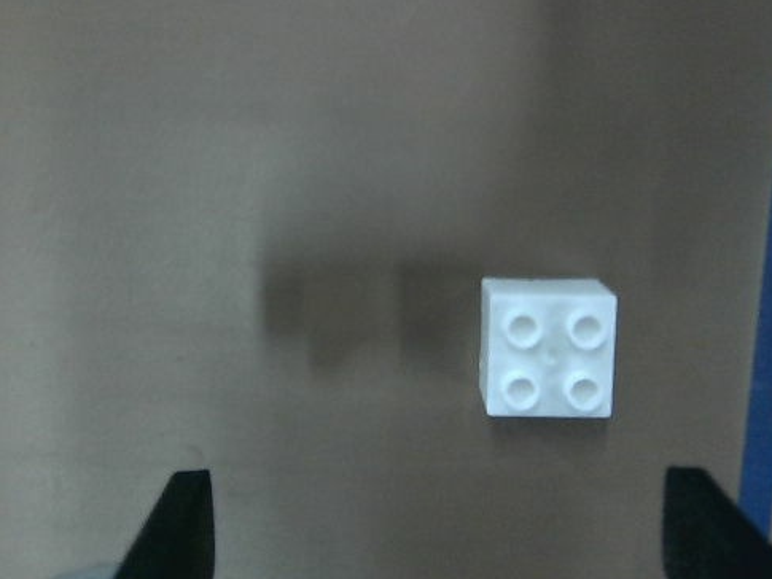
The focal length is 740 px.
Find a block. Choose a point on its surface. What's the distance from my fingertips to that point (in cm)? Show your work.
Where the fingertips would meet: pixel (441, 476), depth ~ 16.0 cm
Block: pixel (548, 328), depth ~ 17.7 cm
Ahead = object depth - fingertip depth = 17.7 - 16.0 = 1.7 cm
Right of the fingertips ~ 2.7 cm
Down from the fingertips ~ -3.0 cm
Total distance = sqrt(ahead**2 + right**2 + down**2) = sqrt(1.7**2 + 2.7**2 + (-3.0)**2) = 4.4 cm
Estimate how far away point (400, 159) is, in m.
0.18
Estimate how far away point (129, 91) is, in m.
0.18
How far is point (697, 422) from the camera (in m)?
0.19
